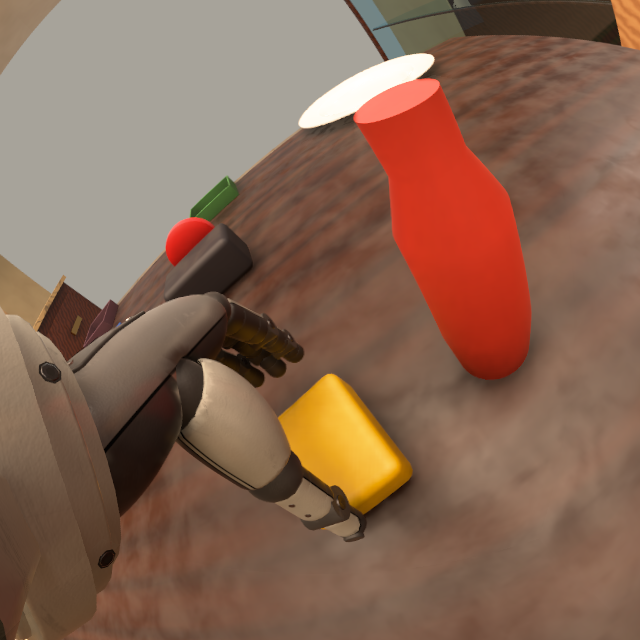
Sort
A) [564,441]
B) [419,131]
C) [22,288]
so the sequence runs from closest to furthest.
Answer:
1. [419,131]
2. [564,441]
3. [22,288]

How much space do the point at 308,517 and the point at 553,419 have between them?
0.112m

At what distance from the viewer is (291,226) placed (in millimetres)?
340

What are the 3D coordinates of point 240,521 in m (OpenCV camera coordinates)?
(-0.051, 0.130, 0.176)

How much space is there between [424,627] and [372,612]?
27 millimetres

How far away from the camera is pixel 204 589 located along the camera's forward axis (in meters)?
0.157

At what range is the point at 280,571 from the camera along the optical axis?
143 mm

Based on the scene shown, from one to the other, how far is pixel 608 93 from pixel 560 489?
1.193ft

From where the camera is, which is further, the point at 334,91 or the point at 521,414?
the point at 334,91

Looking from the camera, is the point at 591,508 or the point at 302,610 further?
the point at 302,610

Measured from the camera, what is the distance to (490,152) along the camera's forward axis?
0.227 metres

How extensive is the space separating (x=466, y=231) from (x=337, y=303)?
16.0 cm

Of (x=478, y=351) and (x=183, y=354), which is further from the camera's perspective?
(x=478, y=351)

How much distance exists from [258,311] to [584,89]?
1.370 ft

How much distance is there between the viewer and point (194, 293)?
326 mm

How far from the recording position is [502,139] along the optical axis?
227mm

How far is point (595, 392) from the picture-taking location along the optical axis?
0.106m

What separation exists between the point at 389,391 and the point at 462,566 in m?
0.100

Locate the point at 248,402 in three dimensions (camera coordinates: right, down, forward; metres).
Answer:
(-0.018, 0.021, 0.078)

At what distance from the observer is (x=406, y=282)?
0.207 meters

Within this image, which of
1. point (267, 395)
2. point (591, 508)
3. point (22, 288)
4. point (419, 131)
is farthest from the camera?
point (22, 288)

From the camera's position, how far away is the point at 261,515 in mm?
171

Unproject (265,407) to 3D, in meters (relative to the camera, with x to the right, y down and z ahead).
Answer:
(-0.014, 0.023, 0.083)
